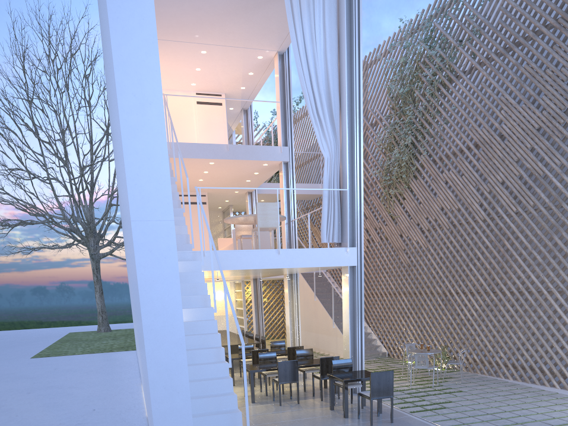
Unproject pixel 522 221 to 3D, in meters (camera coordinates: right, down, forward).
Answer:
(2.39, 0.08, 5.22)

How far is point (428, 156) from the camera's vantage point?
665 cm

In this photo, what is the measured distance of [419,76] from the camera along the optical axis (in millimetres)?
6862

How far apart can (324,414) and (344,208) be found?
1918 mm

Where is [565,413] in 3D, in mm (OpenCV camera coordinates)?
(2217, 1471, 3547)

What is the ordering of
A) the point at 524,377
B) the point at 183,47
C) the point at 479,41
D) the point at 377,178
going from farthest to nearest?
the point at 377,178, the point at 183,47, the point at 479,41, the point at 524,377

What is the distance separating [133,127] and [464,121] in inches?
182

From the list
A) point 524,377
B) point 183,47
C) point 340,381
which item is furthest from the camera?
point 183,47

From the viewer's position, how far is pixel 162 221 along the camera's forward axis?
2.38 m

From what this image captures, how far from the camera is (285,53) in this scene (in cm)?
682

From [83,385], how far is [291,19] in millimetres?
4400

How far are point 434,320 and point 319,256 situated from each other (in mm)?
2378

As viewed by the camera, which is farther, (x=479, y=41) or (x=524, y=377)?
(x=479, y=41)

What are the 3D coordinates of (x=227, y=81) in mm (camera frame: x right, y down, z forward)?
(-749, -1599, 7538)

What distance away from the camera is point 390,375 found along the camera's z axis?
3.51m

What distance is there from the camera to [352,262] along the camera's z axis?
469cm

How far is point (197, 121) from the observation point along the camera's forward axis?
7744 mm

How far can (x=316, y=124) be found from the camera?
4.89 m

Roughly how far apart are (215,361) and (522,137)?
3799 mm

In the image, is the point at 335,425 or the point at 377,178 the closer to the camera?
the point at 335,425

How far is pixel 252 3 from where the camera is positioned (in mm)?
5784

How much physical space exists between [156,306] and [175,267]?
200mm

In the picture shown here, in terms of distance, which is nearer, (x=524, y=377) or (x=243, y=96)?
(x=524, y=377)
